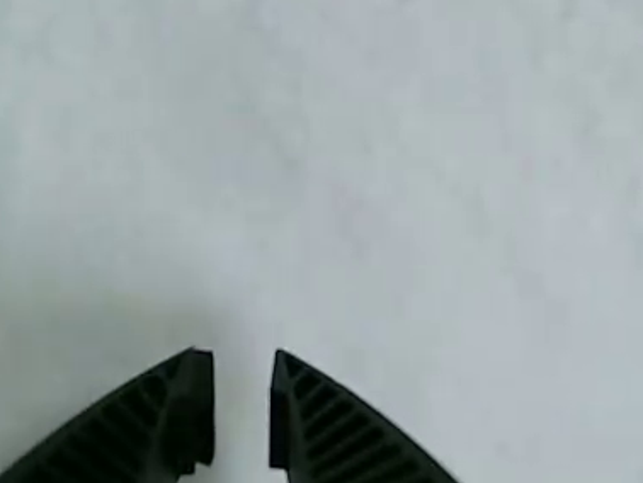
What's the front-to-back distance from pixel [11, 437] to pixel [604, 24], relative to the camera? Tell me briefly.

Subtracting the depth of pixel [11, 437] from that of pixel [604, 24] gives 21 millimeters.

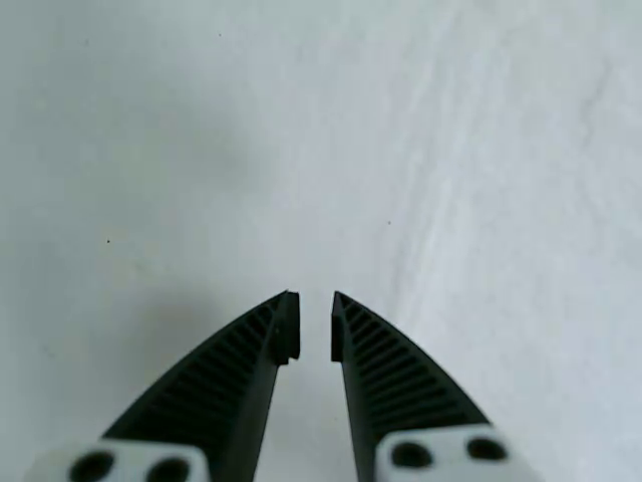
What's the front-to-back distance from pixel [459, 455] to pixel [491, 410], relative to the camera? Tell me briefly.

Subtracting the depth of pixel [459, 455] from that of pixel [491, 410] gives 112 millimeters.

